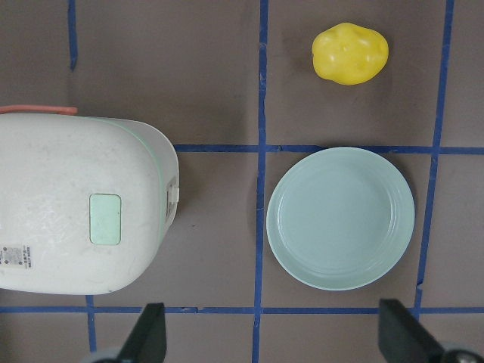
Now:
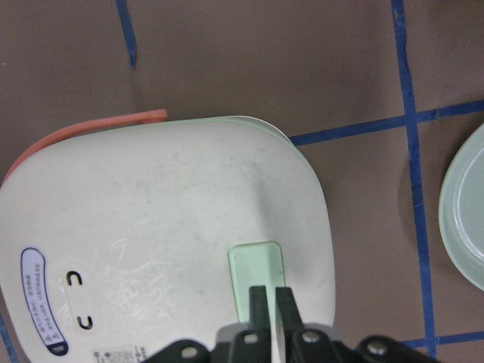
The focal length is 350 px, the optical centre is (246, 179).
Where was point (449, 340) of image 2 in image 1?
[270, 311]
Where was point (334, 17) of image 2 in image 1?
[220, 69]
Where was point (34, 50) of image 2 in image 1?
out of view
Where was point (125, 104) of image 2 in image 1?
[60, 96]
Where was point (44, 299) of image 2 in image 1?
out of view
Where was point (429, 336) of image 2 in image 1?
[256, 306]
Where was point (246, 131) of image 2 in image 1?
[113, 131]
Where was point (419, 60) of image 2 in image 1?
[271, 110]
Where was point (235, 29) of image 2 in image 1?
[151, 61]
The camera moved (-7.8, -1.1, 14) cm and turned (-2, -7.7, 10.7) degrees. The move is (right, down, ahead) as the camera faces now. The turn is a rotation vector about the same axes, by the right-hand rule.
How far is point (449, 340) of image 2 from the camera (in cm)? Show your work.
Same point in image 1: (270, 311)
Lens distortion: small
Corrected for the turn = (270, 311) rotated by (2, 7.7, -10.7) degrees = (341, 289)
Shift in x = 341 - 449 = -108 px
Pixels from centre = 341 - 246 = 95 px
Depth = (focal length × move right - pixels from centre × move ahead) / shift = (350 × (-7.8) - 95 × 14) / (-108) = (-2730 - 1330) / (-108) = -4060 / (-108) = 37.6 cm
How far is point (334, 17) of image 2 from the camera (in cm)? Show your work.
Same point in image 1: (220, 69)
Lens distortion: small
Corrected for the turn = (220, 69) rotated by (2, 7.7, -10.7) degrees = (246, 58)
Shift in x = 246 - 334 = -88 px
Pixels from centre = 246 - 246 = 0 px
Depth = (focal length × move right - pixels from centre × move ahead) / shift = (350 × (-7.8) - 0 × 14) / (-88) = (-2730 - 0) / (-88) = -2730 / (-88) = 31.0 cm
